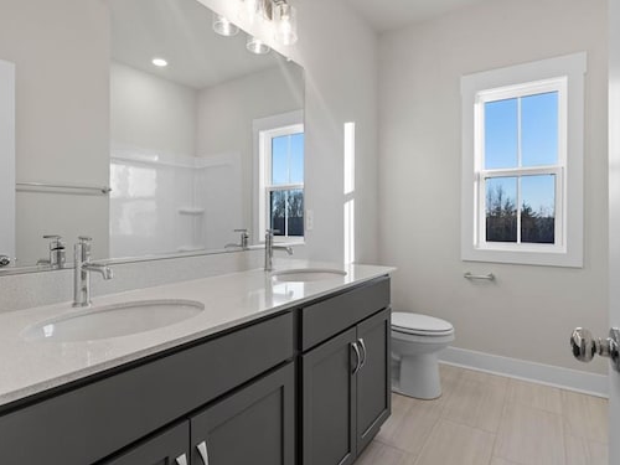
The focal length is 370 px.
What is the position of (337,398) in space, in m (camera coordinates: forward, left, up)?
(1.44, -0.11, -0.64)

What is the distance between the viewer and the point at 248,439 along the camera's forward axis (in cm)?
101

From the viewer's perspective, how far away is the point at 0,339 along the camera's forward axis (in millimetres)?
794

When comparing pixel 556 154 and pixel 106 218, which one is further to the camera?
pixel 556 154

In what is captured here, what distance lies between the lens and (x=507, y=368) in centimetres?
262

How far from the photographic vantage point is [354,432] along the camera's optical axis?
1.55 m

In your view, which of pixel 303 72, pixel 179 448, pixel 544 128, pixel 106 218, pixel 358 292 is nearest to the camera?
pixel 179 448

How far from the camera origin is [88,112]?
1.21 m

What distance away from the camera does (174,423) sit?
81cm

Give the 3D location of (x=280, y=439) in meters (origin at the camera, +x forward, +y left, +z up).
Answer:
(1.14, 0.09, -0.63)

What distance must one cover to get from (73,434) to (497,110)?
301cm

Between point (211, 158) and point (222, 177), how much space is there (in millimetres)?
108

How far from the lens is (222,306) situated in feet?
3.57

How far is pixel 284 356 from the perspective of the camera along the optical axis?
3.78 feet

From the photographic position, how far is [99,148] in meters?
1.25

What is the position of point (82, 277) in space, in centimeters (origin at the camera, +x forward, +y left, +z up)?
(109, 67, -13)

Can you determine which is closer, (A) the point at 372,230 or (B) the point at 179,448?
(B) the point at 179,448

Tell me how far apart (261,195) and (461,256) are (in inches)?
65.8

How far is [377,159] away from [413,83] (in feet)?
2.16

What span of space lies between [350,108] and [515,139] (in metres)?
1.22

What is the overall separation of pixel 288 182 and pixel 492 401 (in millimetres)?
1825

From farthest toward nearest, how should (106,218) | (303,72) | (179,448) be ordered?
1. (303,72)
2. (106,218)
3. (179,448)
